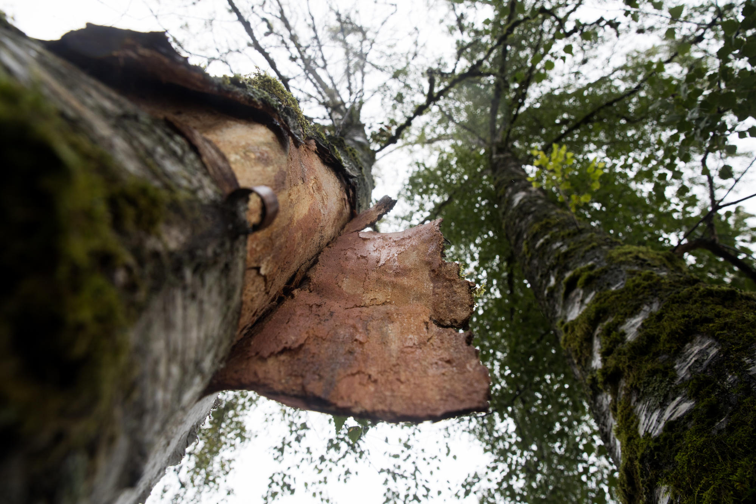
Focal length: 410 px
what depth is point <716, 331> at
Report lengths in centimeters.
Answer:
107.9 centimeters.
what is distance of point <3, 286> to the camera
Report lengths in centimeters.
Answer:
49.7 centimeters.
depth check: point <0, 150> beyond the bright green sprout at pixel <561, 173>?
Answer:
Nope.
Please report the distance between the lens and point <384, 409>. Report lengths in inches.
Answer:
33.3 inches.
